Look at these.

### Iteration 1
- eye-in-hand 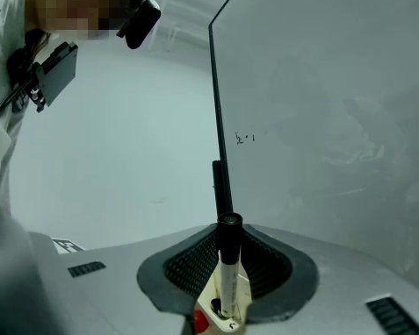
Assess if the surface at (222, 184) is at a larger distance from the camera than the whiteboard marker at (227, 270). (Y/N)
Y.
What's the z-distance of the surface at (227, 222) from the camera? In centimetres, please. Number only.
9.8

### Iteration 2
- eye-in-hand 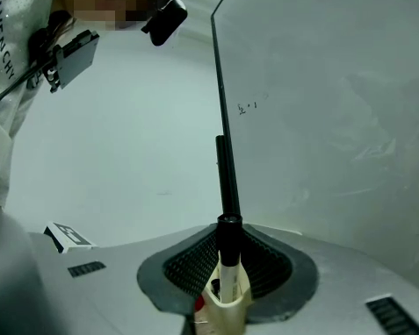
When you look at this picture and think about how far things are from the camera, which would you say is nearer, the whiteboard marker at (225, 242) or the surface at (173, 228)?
whiteboard marker at (225, 242)
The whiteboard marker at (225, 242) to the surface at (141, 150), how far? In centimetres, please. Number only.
134.1
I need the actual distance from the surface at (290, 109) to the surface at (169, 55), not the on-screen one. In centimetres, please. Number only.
221.2
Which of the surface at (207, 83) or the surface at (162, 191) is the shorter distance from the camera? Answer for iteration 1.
surface at (162, 191)
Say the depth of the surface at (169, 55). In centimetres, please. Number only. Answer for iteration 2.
154.4
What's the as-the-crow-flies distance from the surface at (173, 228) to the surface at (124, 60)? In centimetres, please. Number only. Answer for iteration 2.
209.9
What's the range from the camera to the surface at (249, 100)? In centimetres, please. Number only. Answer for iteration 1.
20.1
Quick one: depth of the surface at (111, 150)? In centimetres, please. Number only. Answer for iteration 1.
113.2
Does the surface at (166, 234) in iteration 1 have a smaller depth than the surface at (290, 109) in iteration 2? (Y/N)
N.
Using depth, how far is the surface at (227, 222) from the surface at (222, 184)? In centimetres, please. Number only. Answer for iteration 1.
16.2
